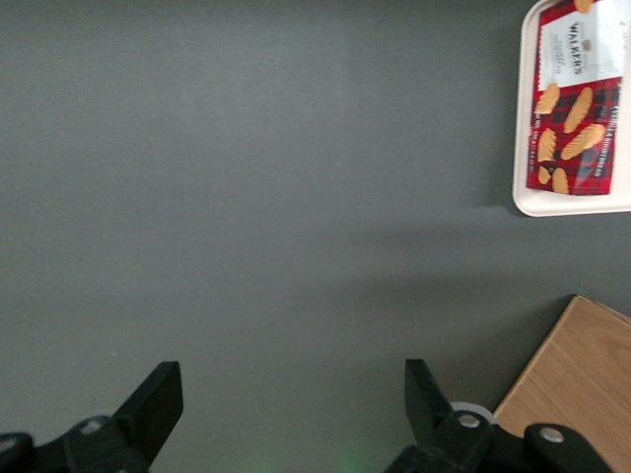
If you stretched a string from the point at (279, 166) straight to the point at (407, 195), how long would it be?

180 millimetres

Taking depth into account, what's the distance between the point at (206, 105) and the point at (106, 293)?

325 millimetres

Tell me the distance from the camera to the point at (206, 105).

508 millimetres

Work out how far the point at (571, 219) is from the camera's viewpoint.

524 millimetres

